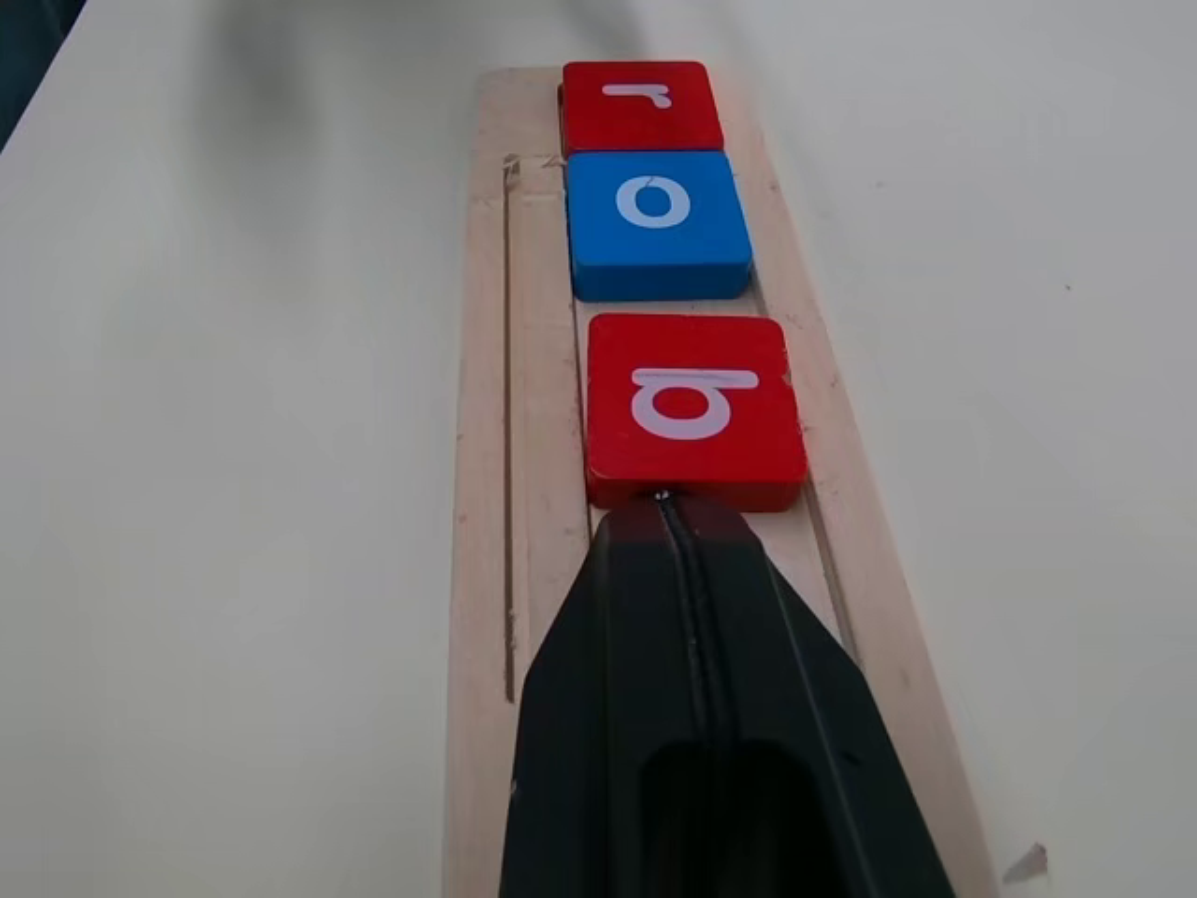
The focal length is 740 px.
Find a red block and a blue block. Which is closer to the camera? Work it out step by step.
Red block: pixel (692, 410), depth: about 11.2 cm
Blue block: pixel (659, 232), depth: about 13.3 cm
Comparison: 11.2 < 13.3
Closer: red block
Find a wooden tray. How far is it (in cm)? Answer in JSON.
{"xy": [526, 522], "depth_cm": 10.7}
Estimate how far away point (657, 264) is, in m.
0.129
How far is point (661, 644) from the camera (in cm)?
6.5
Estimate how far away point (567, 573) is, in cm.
10.2
